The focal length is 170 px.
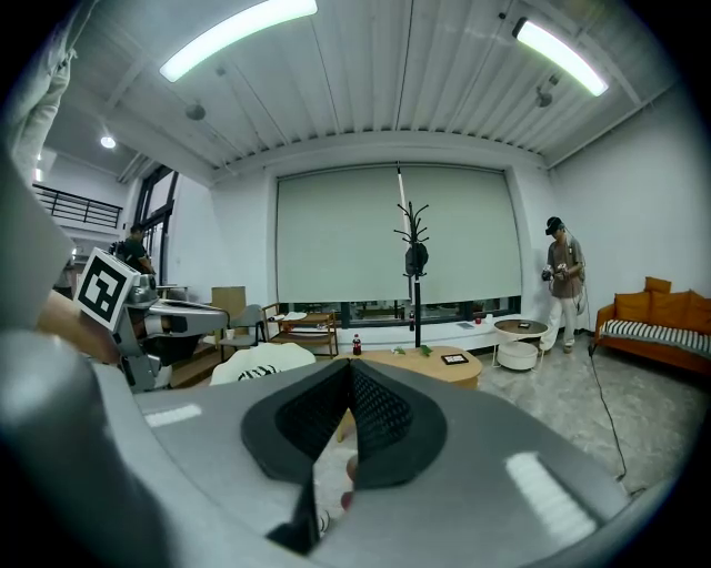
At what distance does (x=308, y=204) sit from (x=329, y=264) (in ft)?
2.741

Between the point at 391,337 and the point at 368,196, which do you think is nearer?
the point at 391,337

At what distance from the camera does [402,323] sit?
2.019 metres

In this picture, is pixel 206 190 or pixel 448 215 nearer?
pixel 448 215

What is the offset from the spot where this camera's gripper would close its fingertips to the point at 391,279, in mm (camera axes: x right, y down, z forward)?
(477, -3, 1816)

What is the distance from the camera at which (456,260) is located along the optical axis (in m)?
1.827

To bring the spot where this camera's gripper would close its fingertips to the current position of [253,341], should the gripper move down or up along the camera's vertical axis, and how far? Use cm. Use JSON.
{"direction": "down", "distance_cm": 61.2}

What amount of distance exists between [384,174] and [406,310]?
1.745 m

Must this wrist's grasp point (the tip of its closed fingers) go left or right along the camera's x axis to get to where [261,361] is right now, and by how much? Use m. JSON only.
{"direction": "left", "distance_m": 0.760}

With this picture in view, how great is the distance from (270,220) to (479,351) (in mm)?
3069

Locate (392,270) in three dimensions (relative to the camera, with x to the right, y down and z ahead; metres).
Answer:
(0.483, -0.054, 1.921)

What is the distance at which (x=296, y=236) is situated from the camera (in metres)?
2.057

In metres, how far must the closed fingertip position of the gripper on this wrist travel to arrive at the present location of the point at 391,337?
1.804

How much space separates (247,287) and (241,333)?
0.622 m

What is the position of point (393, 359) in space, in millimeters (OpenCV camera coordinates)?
(286, 575, 1039)

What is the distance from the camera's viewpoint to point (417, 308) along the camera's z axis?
4.677 ft

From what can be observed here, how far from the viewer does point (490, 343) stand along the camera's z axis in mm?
1585

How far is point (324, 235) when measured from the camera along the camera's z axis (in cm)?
201.2

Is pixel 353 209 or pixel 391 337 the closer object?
pixel 391 337

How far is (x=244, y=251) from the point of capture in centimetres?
193.9

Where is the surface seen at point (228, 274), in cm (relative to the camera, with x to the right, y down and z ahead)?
(-165.7, -0.1, 197.1)

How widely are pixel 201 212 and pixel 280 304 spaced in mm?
1996

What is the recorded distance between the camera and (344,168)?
1.971 metres

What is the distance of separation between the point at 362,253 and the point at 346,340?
101.4cm

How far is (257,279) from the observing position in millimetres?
1915
